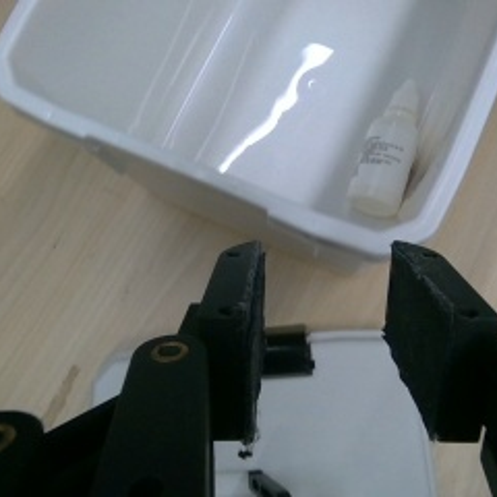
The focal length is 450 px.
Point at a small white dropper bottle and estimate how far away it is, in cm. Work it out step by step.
Pixel: (377, 185)
Opposite edges: (367, 139), (414, 155)
Size in pixels = √((414 − 367)² + (155 − 139)²) = 50 px
True size ≈ 3.1 cm
Depth = focal length × true size / size in pixels = 450 × 3.1 / 50 = 27.9 cm
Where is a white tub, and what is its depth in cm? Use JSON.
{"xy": [222, 96], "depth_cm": 30.1}
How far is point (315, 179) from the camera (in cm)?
28.6
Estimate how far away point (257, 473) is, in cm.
22.9
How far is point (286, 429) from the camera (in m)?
0.231
